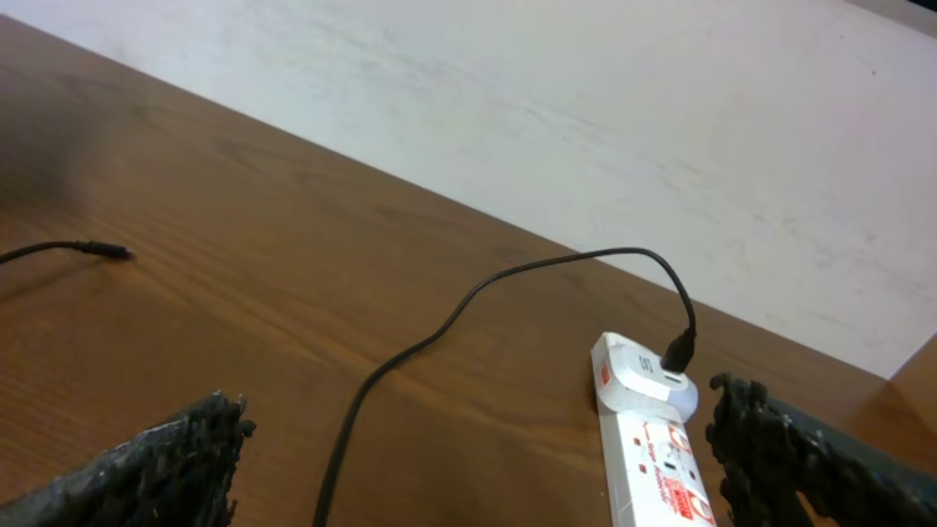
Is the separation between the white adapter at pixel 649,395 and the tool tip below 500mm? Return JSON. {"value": true}
